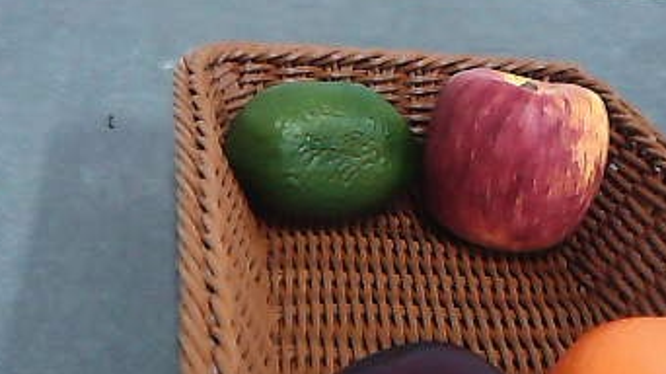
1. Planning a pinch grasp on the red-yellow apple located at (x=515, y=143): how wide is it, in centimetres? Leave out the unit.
6.7
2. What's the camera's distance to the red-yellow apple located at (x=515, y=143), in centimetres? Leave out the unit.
33.2
